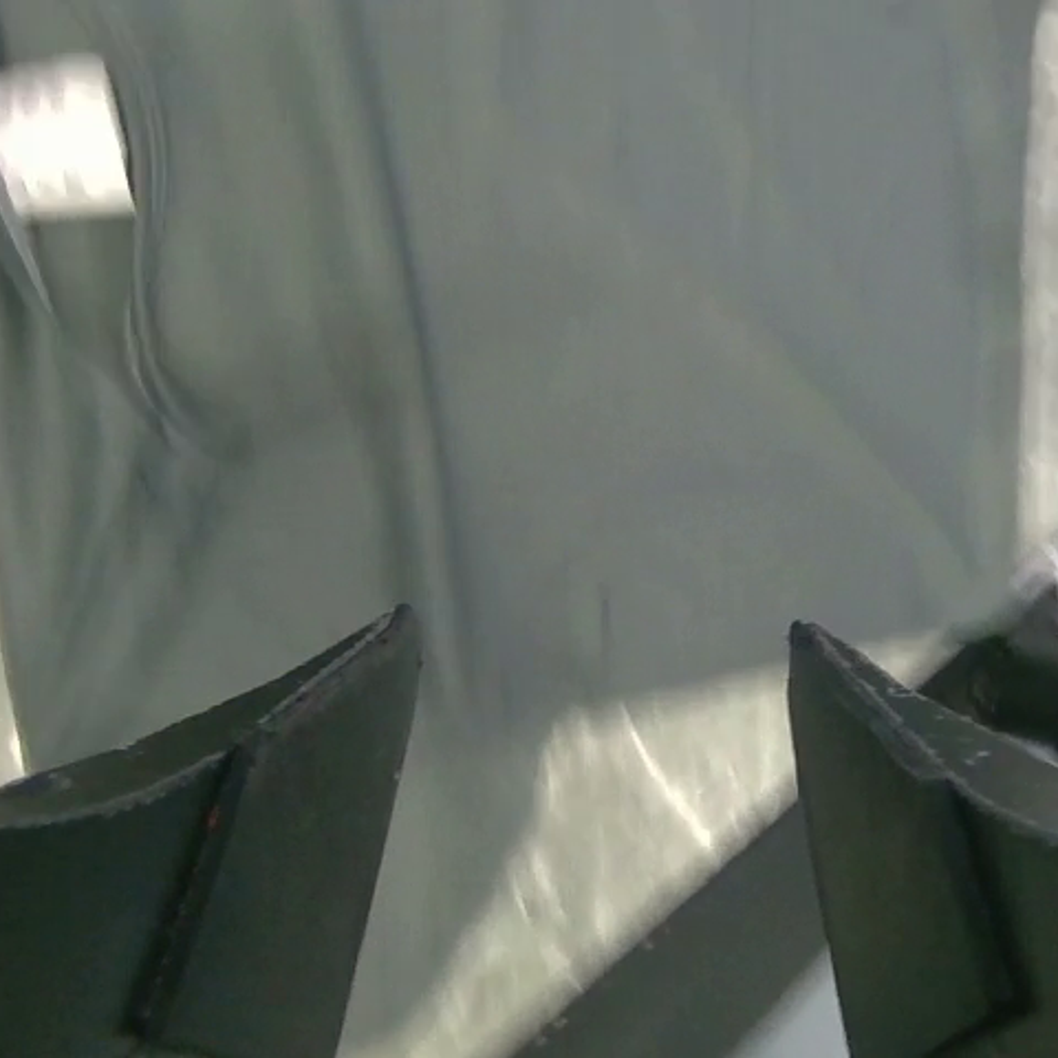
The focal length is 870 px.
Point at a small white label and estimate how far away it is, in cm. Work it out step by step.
Position in the image: (49, 115)
Edge pixels: (39, 63), (67, 217)
Span in pixels = √((67 − 39)² + (217 − 63)²) = 157 px
Actual span ≈ 4.1 cm
Depth = focal length × actual span / span in pixels = 870 × 4.1 / 157 = 22.7 cm
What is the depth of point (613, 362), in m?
0.362
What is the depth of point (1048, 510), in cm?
59.3
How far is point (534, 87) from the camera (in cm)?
32.5
